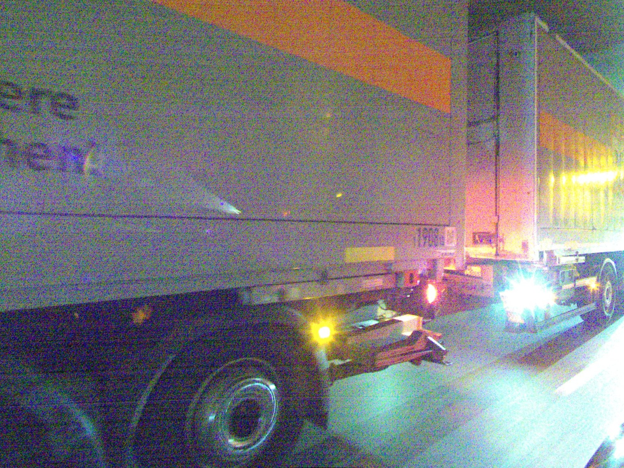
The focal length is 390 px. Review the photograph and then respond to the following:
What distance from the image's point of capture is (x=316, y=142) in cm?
228

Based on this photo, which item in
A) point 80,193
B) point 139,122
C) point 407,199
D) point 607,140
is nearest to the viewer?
point 80,193

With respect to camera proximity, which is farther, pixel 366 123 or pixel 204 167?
pixel 366 123

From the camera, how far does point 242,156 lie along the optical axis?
1979 mm

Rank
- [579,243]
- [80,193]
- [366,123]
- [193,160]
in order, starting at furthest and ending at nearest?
[579,243], [366,123], [193,160], [80,193]

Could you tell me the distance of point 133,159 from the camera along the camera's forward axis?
165 centimetres

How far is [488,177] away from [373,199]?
2.85 metres

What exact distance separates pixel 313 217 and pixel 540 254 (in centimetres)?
339

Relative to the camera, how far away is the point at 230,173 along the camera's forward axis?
192 cm

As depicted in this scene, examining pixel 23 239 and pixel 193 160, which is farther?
pixel 193 160

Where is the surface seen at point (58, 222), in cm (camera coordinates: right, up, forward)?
(-95, 4, 148)

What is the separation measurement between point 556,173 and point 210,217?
4490mm

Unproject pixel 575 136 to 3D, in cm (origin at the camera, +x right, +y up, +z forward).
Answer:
(356, 127, 512)

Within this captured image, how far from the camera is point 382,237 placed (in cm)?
267

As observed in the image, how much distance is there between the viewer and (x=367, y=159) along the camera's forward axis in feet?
8.46

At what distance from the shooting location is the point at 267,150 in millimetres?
2064

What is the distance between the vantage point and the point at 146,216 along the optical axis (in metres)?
1.67

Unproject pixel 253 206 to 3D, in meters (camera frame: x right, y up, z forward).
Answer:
(-0.30, 0.14, 2.01)

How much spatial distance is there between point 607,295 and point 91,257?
7614mm

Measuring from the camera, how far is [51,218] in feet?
4.81

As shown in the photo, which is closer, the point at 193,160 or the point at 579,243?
the point at 193,160

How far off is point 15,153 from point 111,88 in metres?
0.42

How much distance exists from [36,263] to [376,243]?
74.0 inches
